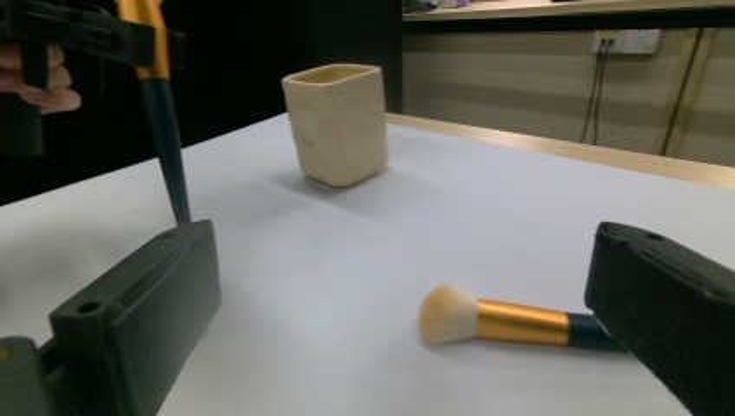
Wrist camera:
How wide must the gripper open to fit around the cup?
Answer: 9.6 cm.
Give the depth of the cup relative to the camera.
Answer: 34.9 cm.
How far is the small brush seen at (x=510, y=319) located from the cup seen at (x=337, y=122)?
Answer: 22.9 cm.
